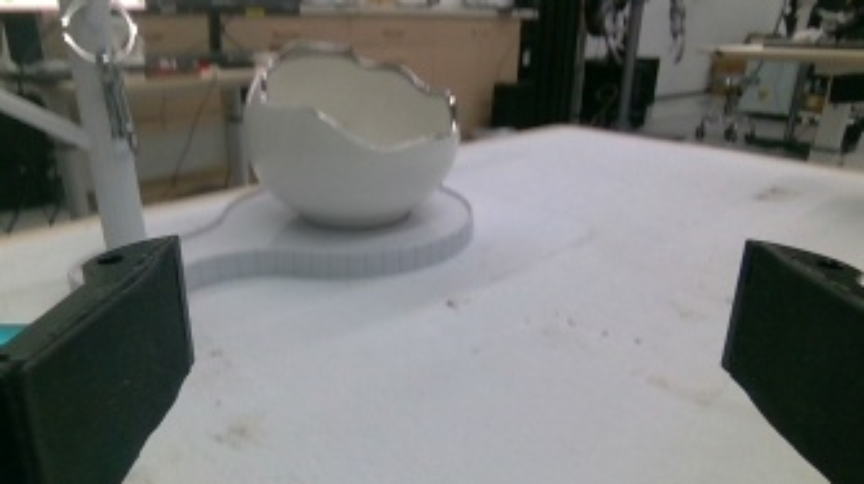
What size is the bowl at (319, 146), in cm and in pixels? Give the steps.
Physical size ~ 12.3 cm
Opposite edges: (247, 105), (444, 176)
Apparent size = sqrt((444 - 247)**2 + (176 - 105)**2) = 209 px
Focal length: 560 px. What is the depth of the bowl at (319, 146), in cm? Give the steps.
Distance = focal length * physical size / apparent size = 560 * 12.3 / 209 = 33.0 cm
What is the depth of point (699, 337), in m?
0.26
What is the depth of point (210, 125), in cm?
193.5
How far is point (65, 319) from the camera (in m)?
0.06
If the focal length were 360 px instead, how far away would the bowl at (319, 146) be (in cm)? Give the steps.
Distance = focal length * physical size / apparent size = 360 * 12.3 / 209 = 21.2 cm
